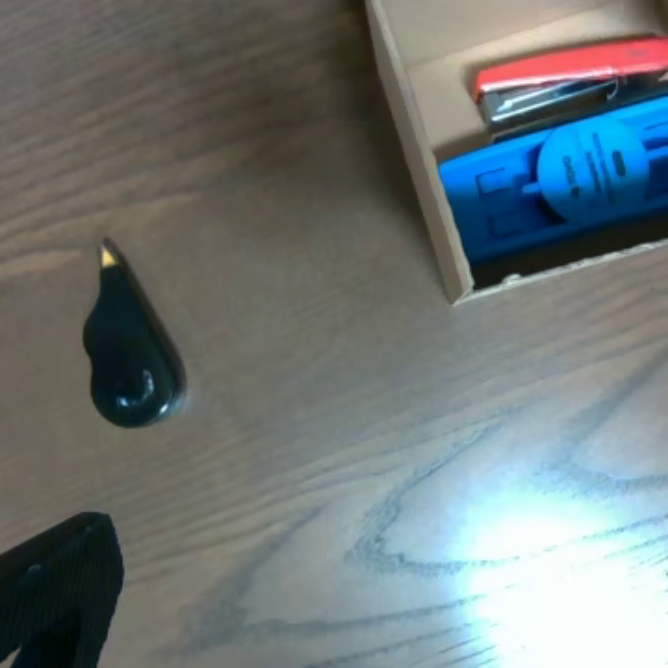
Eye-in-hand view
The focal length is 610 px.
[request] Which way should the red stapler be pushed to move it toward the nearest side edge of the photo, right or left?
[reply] right
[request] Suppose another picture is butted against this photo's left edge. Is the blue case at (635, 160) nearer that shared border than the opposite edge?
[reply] no
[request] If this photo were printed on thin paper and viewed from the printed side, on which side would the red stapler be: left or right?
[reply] right
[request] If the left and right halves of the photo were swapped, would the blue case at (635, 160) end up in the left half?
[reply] yes
